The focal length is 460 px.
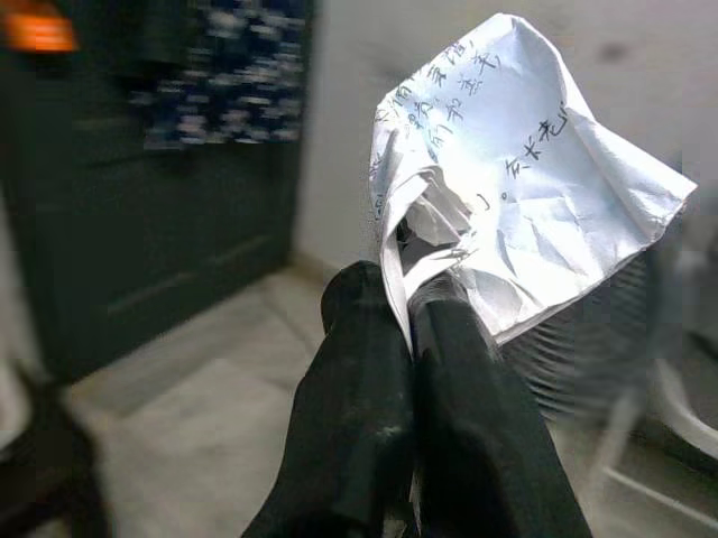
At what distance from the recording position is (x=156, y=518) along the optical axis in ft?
2.656

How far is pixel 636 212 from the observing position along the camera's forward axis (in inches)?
4.11

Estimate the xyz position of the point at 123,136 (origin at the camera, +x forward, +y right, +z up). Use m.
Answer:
(0.900, -0.464, 0.254)

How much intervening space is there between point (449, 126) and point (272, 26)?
1.001 m

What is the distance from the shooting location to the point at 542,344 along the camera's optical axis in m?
0.414

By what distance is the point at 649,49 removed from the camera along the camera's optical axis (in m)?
0.901

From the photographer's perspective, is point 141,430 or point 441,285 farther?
point 141,430

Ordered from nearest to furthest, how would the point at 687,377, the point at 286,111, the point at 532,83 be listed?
the point at 532,83 → the point at 687,377 → the point at 286,111

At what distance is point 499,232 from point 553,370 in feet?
1.166

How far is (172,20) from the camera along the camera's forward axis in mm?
786

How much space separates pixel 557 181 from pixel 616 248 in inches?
0.83

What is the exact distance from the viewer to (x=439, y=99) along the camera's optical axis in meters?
0.122

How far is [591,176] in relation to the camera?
10.9 cm

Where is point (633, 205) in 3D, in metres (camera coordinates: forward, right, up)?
(0.105, 0.063, 0.014)

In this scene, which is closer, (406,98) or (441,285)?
(441,285)

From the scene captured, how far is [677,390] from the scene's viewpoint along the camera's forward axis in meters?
0.774

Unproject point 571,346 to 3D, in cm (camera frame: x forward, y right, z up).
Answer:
(40.4, 18.9, -7.3)

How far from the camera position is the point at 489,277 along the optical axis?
0.099m

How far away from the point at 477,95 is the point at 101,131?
3.072ft

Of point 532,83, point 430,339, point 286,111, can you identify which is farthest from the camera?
point 286,111

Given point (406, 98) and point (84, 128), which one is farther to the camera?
point (84, 128)

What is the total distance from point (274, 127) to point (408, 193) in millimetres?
1059
